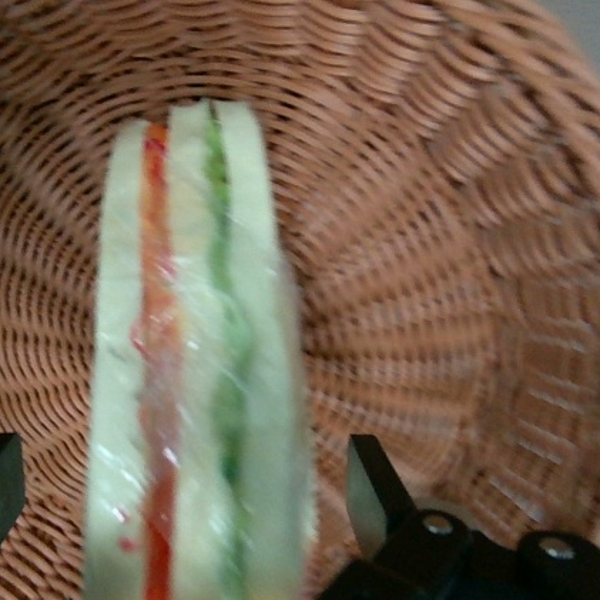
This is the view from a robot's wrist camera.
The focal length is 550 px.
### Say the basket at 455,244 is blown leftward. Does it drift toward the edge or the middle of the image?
The middle.

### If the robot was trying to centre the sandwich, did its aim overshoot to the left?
No.

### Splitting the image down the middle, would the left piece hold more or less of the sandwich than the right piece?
More.

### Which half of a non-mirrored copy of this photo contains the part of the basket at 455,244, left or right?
Right.

